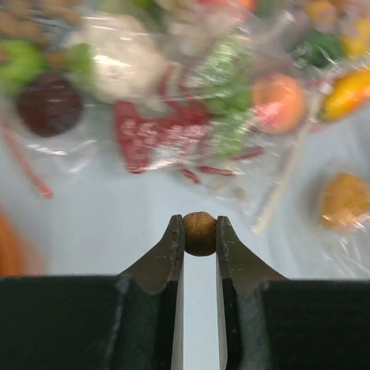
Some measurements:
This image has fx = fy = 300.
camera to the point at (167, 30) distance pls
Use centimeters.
35.3 cm
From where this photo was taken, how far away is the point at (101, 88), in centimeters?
33.9 cm
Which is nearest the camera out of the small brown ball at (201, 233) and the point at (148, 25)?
The small brown ball at (201, 233)
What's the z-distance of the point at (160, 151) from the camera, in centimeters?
35.4 cm
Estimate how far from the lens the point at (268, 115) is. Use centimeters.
35.6 cm
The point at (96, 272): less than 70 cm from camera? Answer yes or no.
Yes
